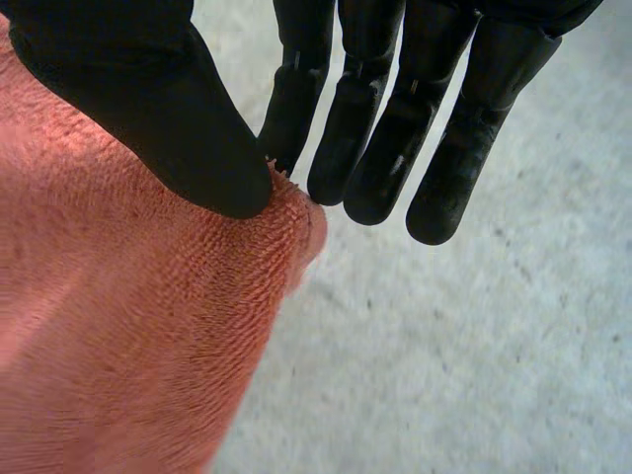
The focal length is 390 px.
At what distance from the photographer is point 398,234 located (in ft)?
2.089

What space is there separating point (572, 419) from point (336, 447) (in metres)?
0.358

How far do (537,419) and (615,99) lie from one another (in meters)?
0.647

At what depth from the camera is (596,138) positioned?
74.4 cm

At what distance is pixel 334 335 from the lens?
0.578 metres

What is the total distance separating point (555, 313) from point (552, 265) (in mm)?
81

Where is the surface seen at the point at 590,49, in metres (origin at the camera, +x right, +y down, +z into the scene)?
(0.583, -0.386, 0.809)

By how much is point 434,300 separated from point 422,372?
11.0cm

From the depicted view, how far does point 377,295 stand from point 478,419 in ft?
0.743

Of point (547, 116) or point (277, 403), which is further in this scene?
point (547, 116)

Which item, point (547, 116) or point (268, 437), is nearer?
point (268, 437)

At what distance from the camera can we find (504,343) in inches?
23.52

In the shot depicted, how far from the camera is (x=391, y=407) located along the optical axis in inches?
21.84

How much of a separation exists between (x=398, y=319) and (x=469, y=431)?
18.3 cm

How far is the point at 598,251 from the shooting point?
0.663 metres

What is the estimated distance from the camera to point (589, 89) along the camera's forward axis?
777 mm

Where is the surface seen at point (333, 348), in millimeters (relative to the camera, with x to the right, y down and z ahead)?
(30, 168, 572)

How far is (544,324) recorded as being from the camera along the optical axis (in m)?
0.613

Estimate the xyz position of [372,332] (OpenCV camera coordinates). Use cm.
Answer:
(9.0, 14.8, 58.5)

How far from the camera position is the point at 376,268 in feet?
2.021
